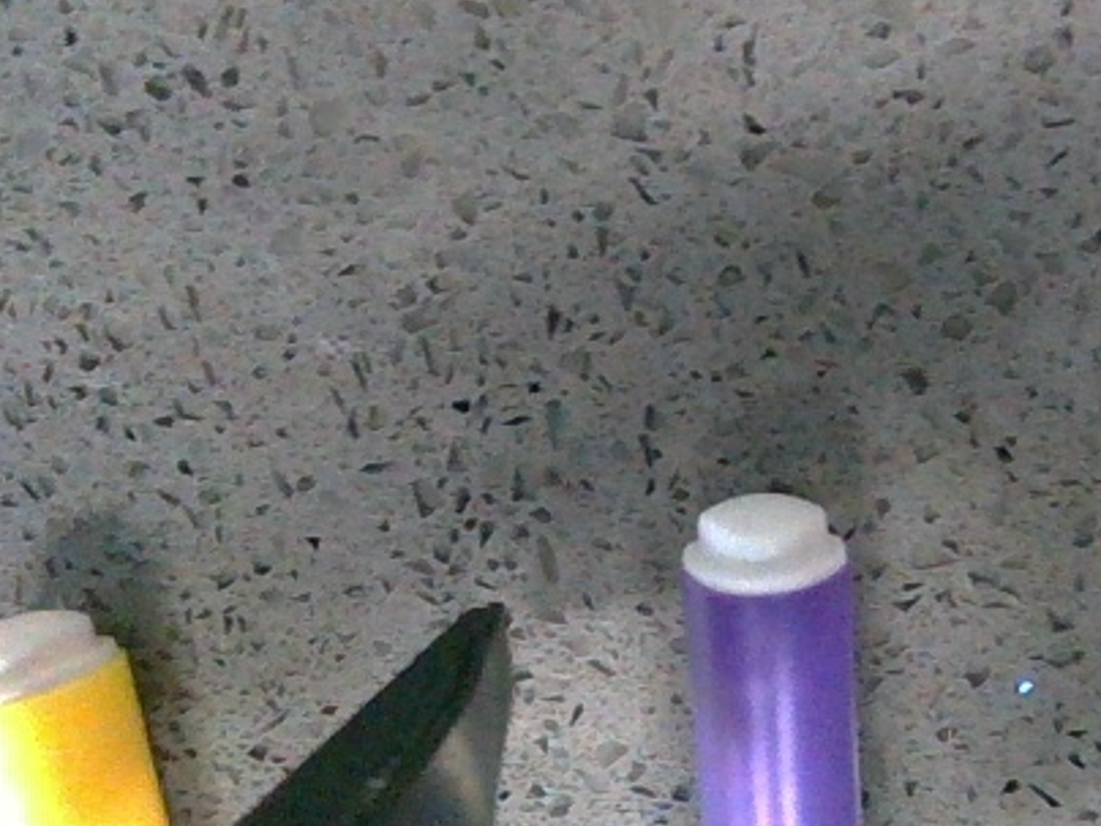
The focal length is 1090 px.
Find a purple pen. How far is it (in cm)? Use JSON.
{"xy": [772, 800], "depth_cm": 9.7}
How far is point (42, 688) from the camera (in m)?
0.11
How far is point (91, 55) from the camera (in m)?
0.11
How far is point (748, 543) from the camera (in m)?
0.10
